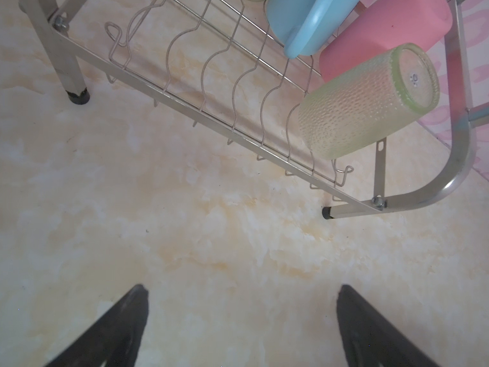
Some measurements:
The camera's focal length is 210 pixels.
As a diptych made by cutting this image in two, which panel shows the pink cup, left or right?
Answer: Right
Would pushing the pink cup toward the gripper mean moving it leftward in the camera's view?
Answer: Yes
